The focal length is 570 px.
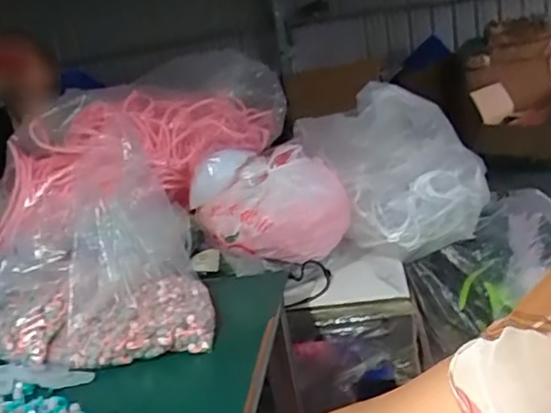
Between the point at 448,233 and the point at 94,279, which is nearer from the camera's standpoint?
the point at 94,279

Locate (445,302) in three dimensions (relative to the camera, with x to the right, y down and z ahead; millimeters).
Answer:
(287, 162, 960)

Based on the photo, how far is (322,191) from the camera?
971mm

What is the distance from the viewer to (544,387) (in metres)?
0.25

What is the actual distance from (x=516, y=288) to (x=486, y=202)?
172 mm

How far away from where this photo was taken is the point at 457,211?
0.99 metres

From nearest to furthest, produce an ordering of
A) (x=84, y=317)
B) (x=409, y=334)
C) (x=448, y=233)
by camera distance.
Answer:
(x=84, y=317) → (x=409, y=334) → (x=448, y=233)

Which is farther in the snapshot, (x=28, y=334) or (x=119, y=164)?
(x=119, y=164)

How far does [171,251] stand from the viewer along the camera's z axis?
0.87 meters

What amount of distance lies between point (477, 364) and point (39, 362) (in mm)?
556

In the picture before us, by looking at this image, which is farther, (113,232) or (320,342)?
(320,342)

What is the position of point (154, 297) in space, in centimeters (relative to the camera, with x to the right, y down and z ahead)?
(-16.0, 12.0, 75.3)

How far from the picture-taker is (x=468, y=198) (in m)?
1.01

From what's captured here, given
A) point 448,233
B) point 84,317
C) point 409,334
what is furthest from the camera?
point 448,233

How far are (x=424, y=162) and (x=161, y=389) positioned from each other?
638 millimetres

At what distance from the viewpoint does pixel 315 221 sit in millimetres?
935

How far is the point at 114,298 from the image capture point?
0.71 m

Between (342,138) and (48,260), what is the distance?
0.54 metres

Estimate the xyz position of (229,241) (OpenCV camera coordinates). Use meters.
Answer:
(-0.073, 0.056, 0.917)

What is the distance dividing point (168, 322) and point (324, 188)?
410 millimetres

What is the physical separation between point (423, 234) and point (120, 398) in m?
0.56

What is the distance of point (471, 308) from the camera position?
0.95 metres

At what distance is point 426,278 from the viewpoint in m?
0.97
